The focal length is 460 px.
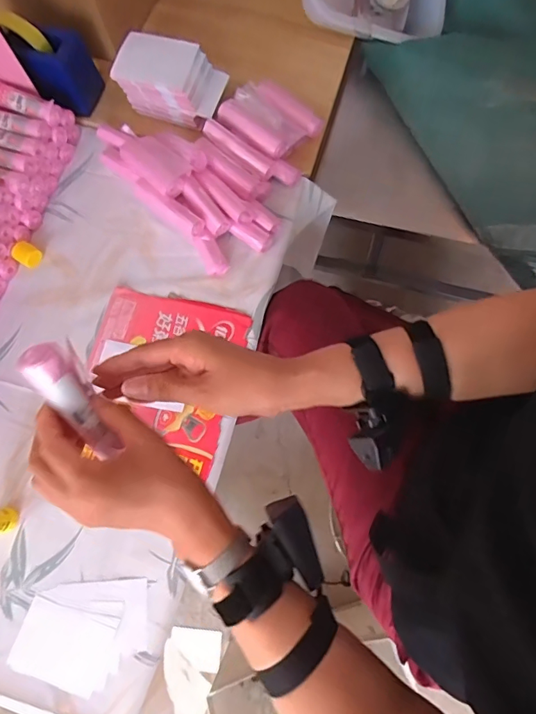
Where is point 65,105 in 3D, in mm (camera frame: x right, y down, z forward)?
(-323, -401, 737)

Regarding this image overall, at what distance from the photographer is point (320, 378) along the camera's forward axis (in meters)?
0.358

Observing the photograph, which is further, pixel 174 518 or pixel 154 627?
pixel 154 627

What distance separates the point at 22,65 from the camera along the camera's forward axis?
667 mm

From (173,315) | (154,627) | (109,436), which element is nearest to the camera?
(109,436)

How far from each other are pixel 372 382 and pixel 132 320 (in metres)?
0.410

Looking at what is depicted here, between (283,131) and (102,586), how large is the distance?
2.242 feet

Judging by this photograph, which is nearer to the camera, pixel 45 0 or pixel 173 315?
pixel 173 315

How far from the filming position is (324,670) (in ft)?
1.086

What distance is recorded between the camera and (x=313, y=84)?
30.35 inches

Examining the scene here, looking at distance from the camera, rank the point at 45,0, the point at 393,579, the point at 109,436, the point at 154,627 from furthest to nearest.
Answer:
1. the point at 45,0
2. the point at 154,627
3. the point at 393,579
4. the point at 109,436

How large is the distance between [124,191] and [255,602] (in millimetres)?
619

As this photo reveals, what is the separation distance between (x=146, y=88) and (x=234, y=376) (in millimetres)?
556

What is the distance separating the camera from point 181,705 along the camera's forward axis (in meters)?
0.727

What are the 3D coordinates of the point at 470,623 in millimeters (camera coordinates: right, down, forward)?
(121, 160, 277)

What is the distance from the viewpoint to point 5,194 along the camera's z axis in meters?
0.653

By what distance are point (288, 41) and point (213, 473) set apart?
71.3 cm

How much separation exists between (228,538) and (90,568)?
32.8cm

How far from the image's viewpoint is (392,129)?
770mm

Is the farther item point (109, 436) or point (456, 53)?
point (456, 53)

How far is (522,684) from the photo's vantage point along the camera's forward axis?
8.71 inches

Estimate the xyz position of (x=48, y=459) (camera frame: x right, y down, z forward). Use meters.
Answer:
(-0.156, 0.073, 0.328)

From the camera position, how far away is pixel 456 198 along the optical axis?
74.6 centimetres
